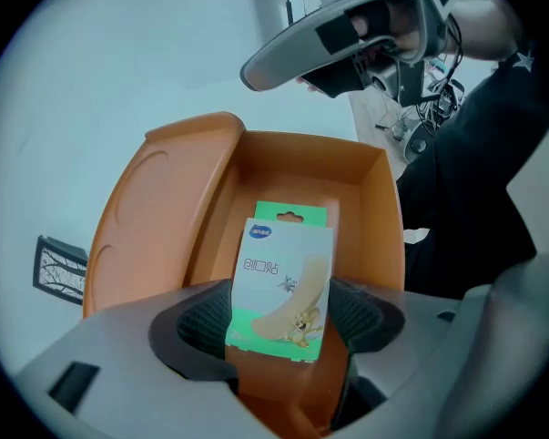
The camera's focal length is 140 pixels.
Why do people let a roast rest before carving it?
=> Resting lets the juices settle back through the meat, so less runs out when it is cut.
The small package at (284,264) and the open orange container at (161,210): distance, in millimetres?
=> 104
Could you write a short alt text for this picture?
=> A gripper holds a green and white box of adhesive bandages at an open orange container on a pale surface.
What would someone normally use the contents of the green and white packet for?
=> Covering small cuts
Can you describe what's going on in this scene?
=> A gripper has its dark jaws on either side of a green and white packet, with an open orange bin and its lid on a pale surface below. Another grey gripper device reaches in from the top right, near someone in dark clothing. Some cables and equipment can be seen on the floor in the background.
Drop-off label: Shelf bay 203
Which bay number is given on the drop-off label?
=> The drop-off label gives bay 203.
